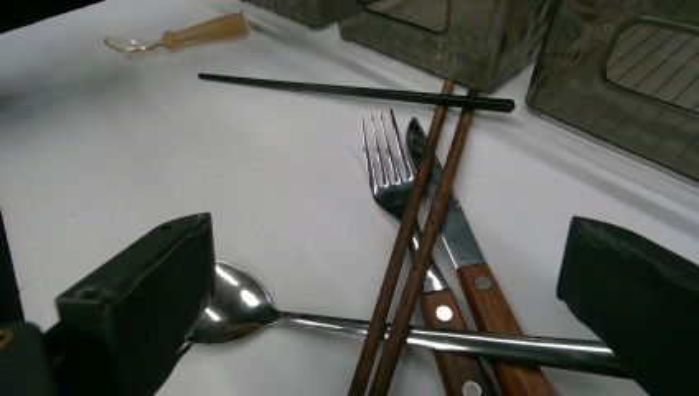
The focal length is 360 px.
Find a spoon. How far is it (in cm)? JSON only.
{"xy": [241, 312], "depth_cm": 14.4}
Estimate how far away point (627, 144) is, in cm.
17.8
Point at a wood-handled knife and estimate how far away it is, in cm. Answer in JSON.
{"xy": [520, 378], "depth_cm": 11.3}
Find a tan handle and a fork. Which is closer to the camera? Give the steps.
Tan handle: at (226, 27), depth ≈ 32.9 cm
Fork: at (389, 164), depth ≈ 19.7 cm
Compare the depths: 19.7 < 32.9
Closer to the camera: fork
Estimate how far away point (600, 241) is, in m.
0.072
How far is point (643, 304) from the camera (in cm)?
6.6
